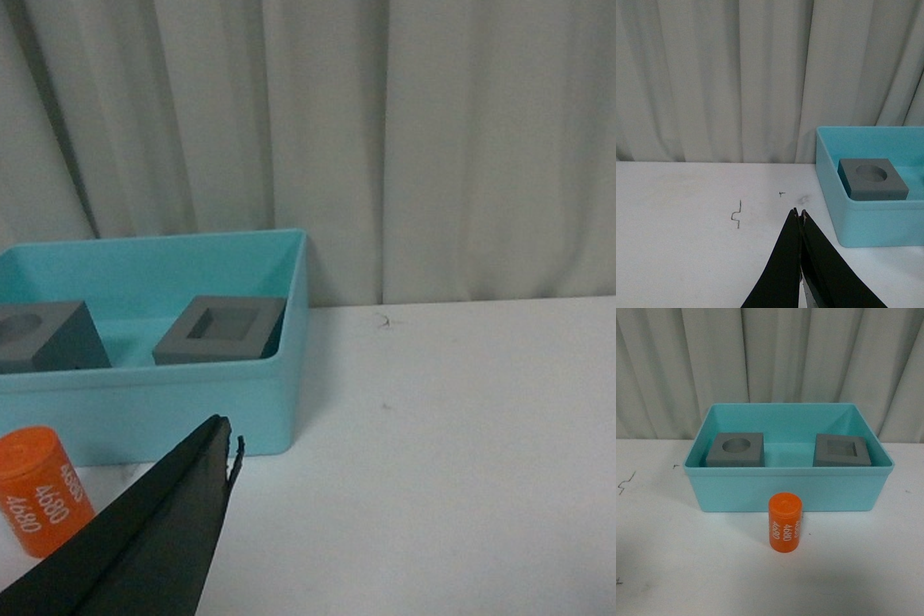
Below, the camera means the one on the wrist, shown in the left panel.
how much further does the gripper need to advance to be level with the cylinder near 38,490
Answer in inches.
6.0 in
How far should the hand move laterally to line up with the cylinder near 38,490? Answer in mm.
224 mm left
